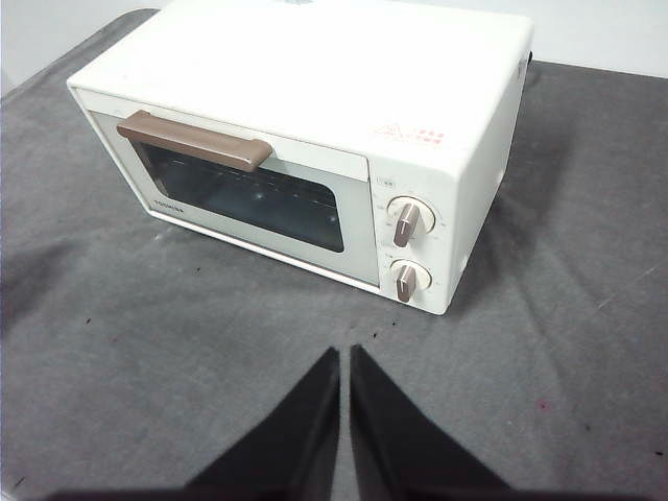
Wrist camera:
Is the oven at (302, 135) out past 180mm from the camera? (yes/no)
Yes.
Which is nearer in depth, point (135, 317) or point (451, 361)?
point (451, 361)
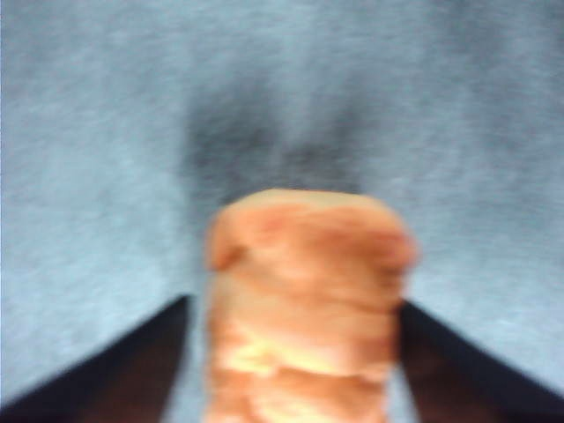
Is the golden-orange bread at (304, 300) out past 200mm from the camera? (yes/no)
No.
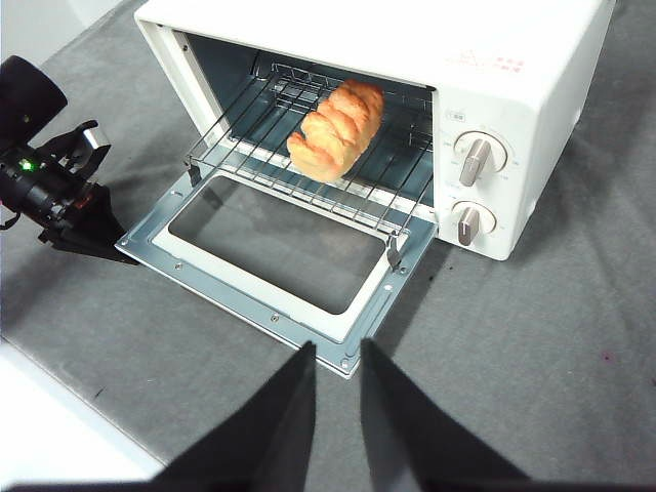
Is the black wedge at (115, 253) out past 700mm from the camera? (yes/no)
No.
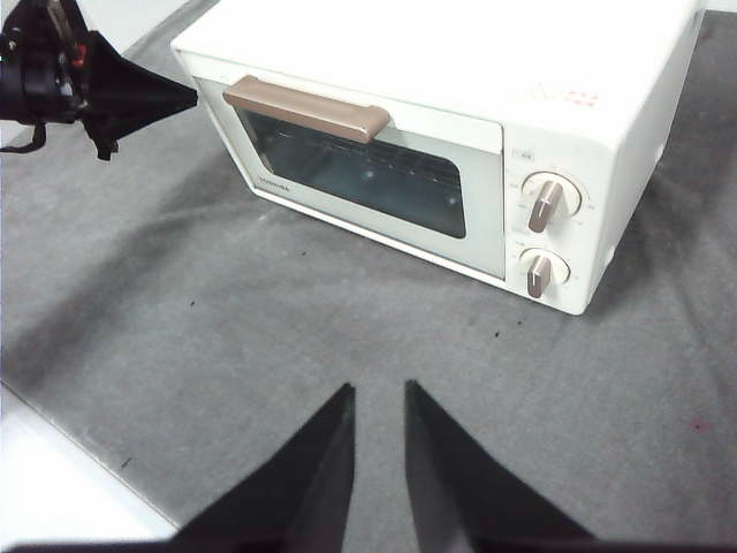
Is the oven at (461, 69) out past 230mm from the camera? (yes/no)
Yes.
